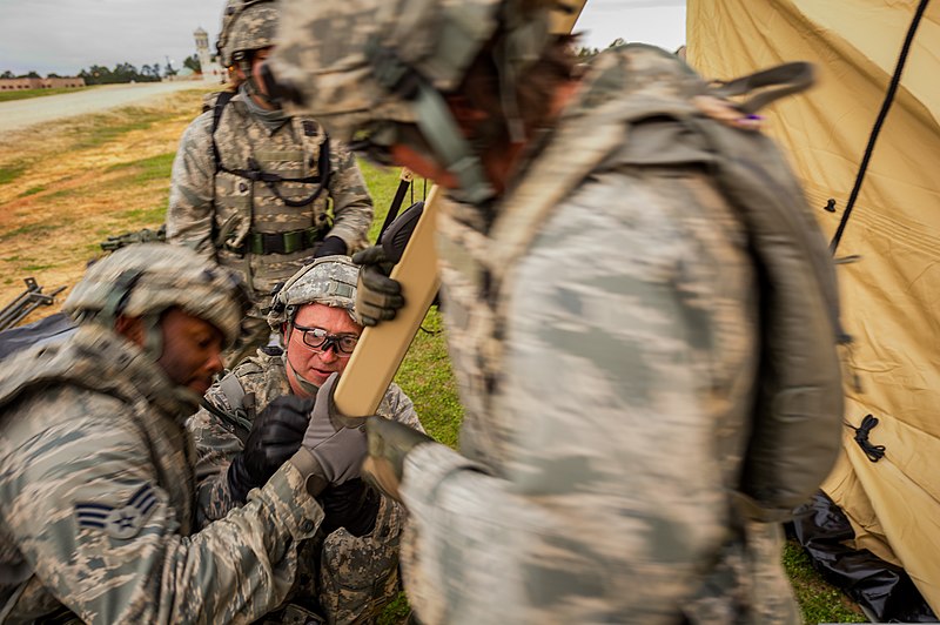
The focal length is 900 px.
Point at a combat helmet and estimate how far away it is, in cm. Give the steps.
Location: (159, 290)
Edge pixels: (74, 288), (248, 297)
Span in pixels = sqrt((248 - 74)^2 + (297 - 288)^2) = 174 px
Actual span ≈ 25.0 cm
Depth = focal length * actual span / span in pixels = 900 * 25.0 / 174 = 129.3 cm
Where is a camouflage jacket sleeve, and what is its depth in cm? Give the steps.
Location: (193, 189)
Edge pixels: (190, 247), (200, 115)
Span in pixels = sqrt((200 - 190)^2 + (247 - 115)^2) = 132 px
Actual span ≈ 35.6 cm
Depth = focal length * actual span / span in pixels = 900 * 35.6 / 132 = 242.7 cm
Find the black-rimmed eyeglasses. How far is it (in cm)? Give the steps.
Location: (328, 341)
Edge pixels: (294, 328), (355, 347)
Span in pixels = sqrt((355 - 294)^2 + (347 - 328)^2) = 64 px
Actual span ≈ 13.0 cm
Depth = focal length * actual span / span in pixels = 900 * 13.0 / 64 = 182.8 cm
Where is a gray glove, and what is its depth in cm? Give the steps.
Location: (334, 438)
Edge pixels: (323, 383), (343, 482)
Span in pixels = sqrt((343 - 323)^2 + (482 - 383)^2) = 101 px
Actual span ≈ 16.4 cm
Depth = focal length * actual span / span in pixels = 900 * 16.4 / 101 = 146.1 cm
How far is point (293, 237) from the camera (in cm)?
254.0
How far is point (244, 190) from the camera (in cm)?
245.1
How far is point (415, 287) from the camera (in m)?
1.43
